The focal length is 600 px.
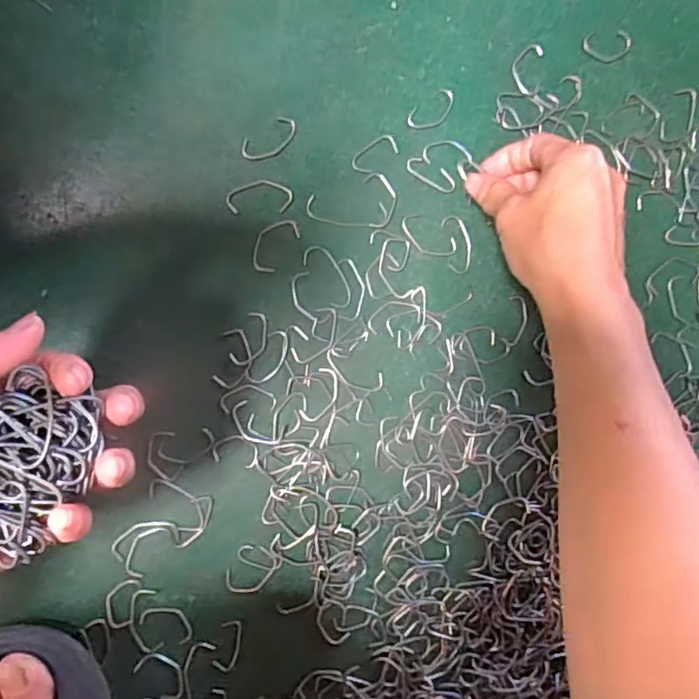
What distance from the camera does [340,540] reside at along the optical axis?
374mm

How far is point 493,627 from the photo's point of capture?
38.9 cm

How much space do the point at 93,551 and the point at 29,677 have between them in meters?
0.07

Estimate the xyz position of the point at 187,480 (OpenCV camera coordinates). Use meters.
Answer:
(-0.097, 0.078, 0.361)

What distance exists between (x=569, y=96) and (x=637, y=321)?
18.2 centimetres

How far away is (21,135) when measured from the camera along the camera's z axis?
0.34 metres

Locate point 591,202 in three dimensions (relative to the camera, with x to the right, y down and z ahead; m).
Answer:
(0.116, -0.071, 0.289)

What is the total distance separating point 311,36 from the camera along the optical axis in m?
0.36

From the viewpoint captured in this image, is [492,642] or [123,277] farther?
[492,642]

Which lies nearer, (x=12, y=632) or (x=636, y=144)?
(x=12, y=632)

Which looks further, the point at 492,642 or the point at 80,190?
the point at 492,642

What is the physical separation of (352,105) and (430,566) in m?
0.29

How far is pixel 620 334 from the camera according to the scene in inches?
10.33

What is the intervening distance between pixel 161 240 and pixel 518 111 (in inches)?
9.27

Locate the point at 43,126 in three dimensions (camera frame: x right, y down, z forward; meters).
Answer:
(-0.175, -0.127, 0.344)

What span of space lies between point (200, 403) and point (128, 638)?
0.15m

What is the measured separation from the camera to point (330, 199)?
1.200 ft

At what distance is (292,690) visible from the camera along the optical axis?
376 millimetres

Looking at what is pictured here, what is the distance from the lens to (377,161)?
1.209 feet

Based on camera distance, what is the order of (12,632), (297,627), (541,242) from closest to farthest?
(541,242), (12,632), (297,627)

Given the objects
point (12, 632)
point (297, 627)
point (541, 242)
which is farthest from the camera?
point (297, 627)

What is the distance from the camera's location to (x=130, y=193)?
13.91 inches

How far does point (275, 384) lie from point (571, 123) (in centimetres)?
25.0
